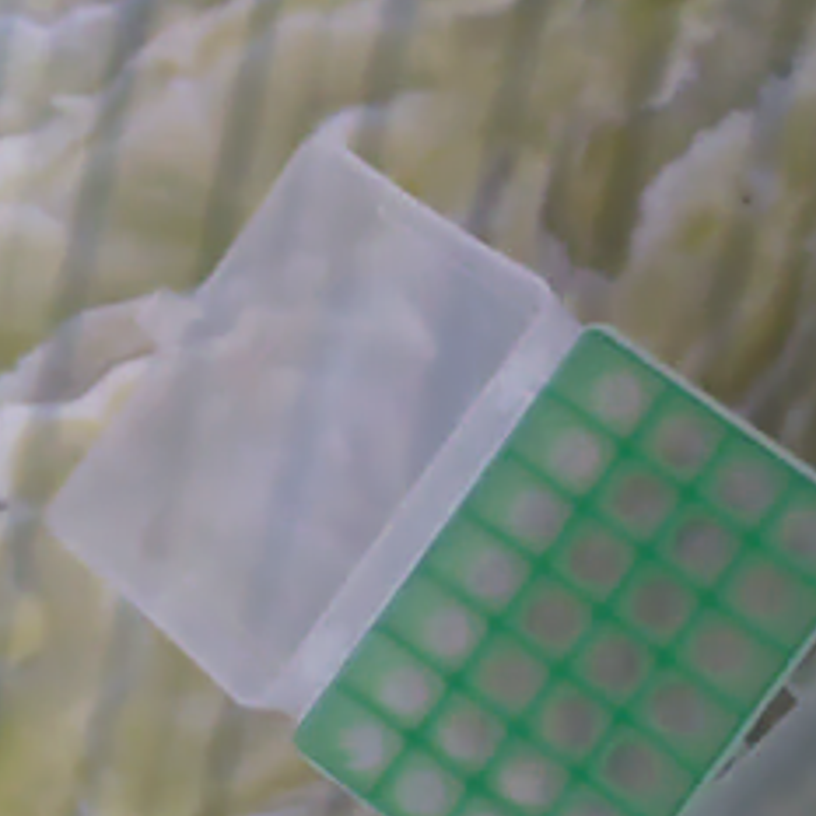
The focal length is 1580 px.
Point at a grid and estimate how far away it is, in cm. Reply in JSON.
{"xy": [639, 572], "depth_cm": 36.1}
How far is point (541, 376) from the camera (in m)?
0.370
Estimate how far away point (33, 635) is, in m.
0.503
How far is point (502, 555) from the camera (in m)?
0.364
